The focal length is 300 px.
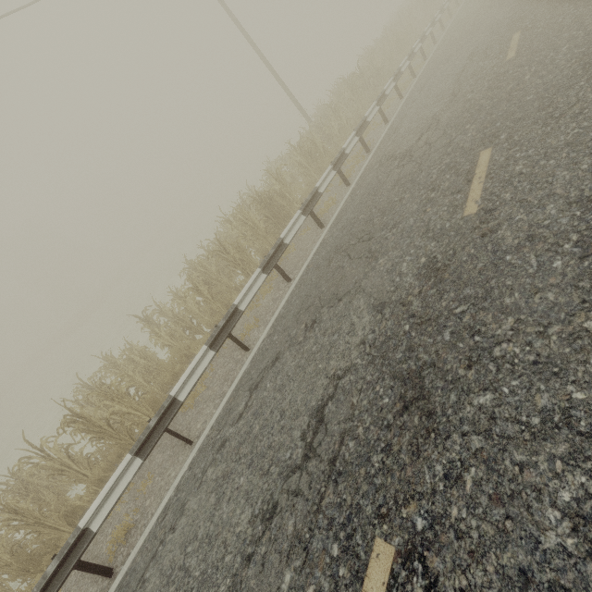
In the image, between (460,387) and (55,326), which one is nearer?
(460,387)

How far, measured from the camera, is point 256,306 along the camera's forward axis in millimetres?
7586

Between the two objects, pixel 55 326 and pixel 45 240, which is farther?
pixel 55 326

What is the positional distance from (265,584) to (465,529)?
1.90m

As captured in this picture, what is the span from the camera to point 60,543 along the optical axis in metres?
6.04

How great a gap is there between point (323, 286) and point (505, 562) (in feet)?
14.3

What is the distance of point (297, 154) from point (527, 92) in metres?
7.14

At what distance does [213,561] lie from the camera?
3248 millimetres

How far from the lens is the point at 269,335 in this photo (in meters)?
5.91

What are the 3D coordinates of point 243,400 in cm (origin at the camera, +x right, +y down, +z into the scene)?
(-88, 175, 497)

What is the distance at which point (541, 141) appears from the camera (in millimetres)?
4340

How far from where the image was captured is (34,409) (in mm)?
24719

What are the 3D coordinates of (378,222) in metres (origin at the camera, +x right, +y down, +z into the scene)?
(1.66, -1.47, 5.92)

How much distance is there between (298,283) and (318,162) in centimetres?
668

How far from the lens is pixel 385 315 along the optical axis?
402cm

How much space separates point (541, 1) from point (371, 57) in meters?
7.74

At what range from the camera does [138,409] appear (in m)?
6.43

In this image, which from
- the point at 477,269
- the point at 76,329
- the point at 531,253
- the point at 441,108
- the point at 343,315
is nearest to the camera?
the point at 531,253

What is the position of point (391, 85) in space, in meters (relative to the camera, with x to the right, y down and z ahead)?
(3.58, -7.88, 11.08)

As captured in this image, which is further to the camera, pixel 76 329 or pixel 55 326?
pixel 55 326

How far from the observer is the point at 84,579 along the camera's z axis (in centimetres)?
486

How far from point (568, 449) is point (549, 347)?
83cm

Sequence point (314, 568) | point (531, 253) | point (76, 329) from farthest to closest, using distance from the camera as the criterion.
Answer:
point (76, 329) > point (531, 253) > point (314, 568)
